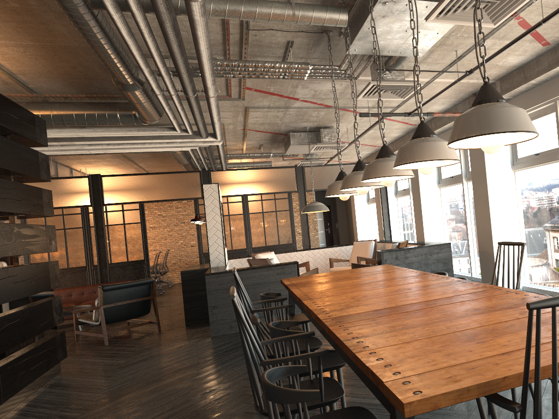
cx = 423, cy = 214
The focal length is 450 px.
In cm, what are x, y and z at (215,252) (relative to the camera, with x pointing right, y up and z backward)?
(-320, -60, -698)

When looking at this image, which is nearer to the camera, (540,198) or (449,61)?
(449,61)

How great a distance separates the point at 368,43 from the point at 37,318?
13.4 ft

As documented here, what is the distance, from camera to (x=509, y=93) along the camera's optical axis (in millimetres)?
6310

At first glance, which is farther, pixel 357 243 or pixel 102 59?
pixel 357 243

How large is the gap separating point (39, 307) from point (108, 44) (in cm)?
275

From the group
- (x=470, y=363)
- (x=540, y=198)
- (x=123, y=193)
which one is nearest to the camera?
(x=470, y=363)

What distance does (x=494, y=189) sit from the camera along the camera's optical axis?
687 centimetres

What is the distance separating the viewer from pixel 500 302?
242cm

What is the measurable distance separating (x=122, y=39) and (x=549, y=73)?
4.49m

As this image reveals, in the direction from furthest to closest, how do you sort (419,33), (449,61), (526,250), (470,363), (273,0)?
(526,250) → (449,61) → (419,33) → (273,0) → (470,363)

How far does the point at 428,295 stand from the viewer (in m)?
2.84

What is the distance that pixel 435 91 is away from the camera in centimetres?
669

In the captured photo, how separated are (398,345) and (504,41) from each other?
409 centimetres

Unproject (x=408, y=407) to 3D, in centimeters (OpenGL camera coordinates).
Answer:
(-4, -53, -123)

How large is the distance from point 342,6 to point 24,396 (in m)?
4.45

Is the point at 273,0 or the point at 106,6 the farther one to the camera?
the point at 273,0

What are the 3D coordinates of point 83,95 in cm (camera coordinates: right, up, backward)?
(-398, 139, -531)

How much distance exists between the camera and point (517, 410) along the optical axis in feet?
4.27

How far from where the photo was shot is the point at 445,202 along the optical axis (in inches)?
374

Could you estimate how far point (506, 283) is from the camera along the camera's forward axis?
6883mm

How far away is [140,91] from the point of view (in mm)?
4435

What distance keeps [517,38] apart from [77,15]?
325 centimetres
